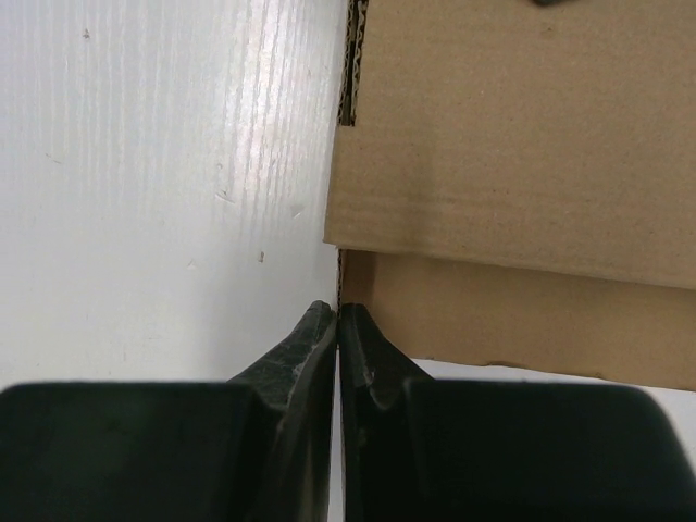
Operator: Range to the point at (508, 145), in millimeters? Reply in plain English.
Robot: The z-distance from the camera to the point at (508, 145) is 101 millimeters.
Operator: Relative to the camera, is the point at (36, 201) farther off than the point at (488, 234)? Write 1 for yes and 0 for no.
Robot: 1
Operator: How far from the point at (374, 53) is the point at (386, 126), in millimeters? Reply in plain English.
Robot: The direct distance between the point at (386, 126) and the point at (374, 53) works out to 19 millimeters.
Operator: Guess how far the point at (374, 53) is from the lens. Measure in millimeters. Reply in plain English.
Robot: The point at (374, 53) appears at a camera distance of 110 millimeters.
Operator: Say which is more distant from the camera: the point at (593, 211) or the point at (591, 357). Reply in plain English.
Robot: Between the point at (593, 211) and the point at (591, 357), the more distant from the lens is the point at (591, 357).
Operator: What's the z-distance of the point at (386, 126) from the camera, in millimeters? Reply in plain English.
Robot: The range from the camera to the point at (386, 126) is 109 millimeters.
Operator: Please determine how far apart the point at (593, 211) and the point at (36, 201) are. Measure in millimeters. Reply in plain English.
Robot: Between the point at (593, 211) and the point at (36, 201), the distance is 190 millimeters.
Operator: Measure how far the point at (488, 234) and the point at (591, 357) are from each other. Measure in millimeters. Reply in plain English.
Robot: The point at (488, 234) and the point at (591, 357) are 81 millimeters apart.
